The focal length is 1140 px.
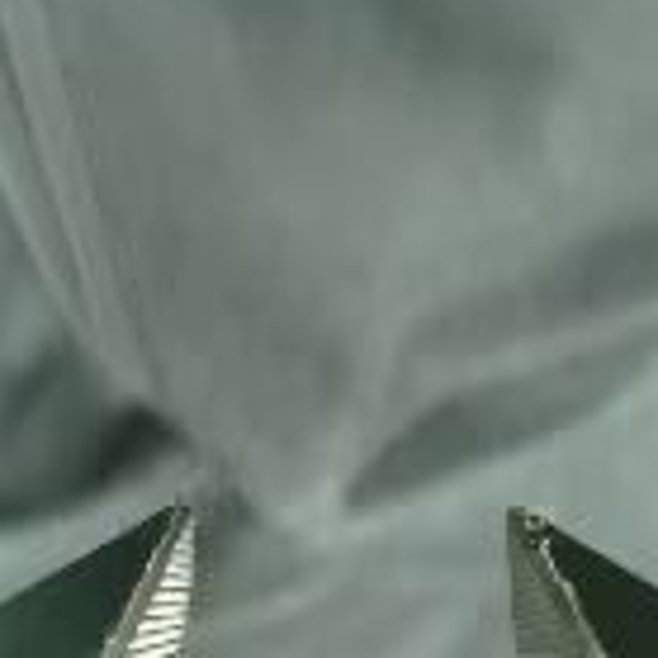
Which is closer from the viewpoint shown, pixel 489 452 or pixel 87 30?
pixel 87 30

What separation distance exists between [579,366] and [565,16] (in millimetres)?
79

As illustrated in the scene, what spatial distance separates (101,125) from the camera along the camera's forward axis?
0.166m

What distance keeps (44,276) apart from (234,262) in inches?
1.20

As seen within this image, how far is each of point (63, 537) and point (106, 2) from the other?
4.01 inches

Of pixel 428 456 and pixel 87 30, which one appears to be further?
pixel 428 456

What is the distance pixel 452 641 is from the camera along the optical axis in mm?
280

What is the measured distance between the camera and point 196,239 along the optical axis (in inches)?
7.23

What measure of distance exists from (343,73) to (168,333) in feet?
0.172

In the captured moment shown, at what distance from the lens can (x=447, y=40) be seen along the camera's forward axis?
17.9 cm

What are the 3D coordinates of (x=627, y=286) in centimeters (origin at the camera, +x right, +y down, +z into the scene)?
(6.0, -0.9, 22.6)

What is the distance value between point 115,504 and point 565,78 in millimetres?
111

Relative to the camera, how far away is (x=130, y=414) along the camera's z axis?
20.0 cm

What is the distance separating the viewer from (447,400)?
8.95 inches

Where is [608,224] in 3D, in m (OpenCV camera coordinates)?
(0.053, -0.020, 0.215)

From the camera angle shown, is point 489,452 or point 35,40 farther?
point 489,452

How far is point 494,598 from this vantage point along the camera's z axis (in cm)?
27.5

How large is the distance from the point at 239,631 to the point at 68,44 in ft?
0.453

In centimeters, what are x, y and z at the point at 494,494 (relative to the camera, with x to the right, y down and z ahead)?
(3.7, 3.7, 25.1)

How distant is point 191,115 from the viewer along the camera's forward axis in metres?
0.171

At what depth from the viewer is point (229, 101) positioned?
0.562 ft
